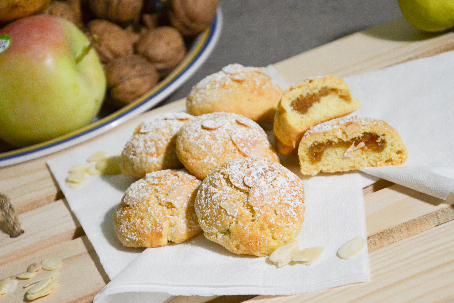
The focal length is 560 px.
Query: please estimate depth for the sliced almond at pixel x=248, y=144
Reply in plain English.
Result: Close to 30.3 cm.
Query: Where along the depth axis is the walnut at pixel x=130, y=78, counting from the camera? Reply in plain English.
Result: Its depth is about 43.4 cm.
Query: How far away from the viewer does the halved cookie at pixel x=350, y=145 sit? Reply in plain English.
Result: Somewhere near 30.4 cm.
Query: Check the length of the halved cookie at pixel x=350, y=145. Reply in plain English.
Result: Roughly 5.7 cm.
Query: What is the true length of the sliced almond at pixel x=248, y=144, not its size in pixels? Reply in plain English.
Result: Maybe 2.2 cm.
Query: Determine the physical width of the sliced almond at pixel x=248, y=144. Reply in plain English.
Result: Maybe 1.1 cm.
Query: From this photo, how wide is the round cookie at pixel x=251, y=205? Reply in plain English.
Result: Around 5.3 cm, I'd say.
Query: Tell me how far into the scene the round cookie at pixel x=251, y=205 sits, measured from the camera. Reply in plain English.
Result: Looks like 26.9 cm.
